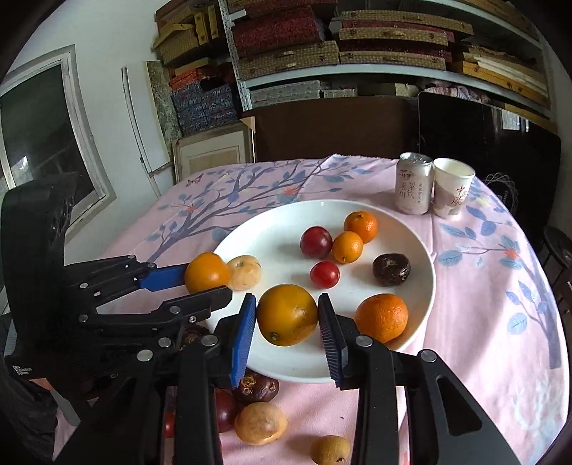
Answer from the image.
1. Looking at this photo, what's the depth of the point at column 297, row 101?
961 millimeters
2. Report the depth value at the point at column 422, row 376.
56 millimeters
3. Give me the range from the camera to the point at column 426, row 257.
203 millimeters
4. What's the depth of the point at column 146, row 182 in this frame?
1221 millimeters
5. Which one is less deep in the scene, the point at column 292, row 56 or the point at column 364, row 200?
The point at column 364, row 200
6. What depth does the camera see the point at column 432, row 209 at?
309 millimeters
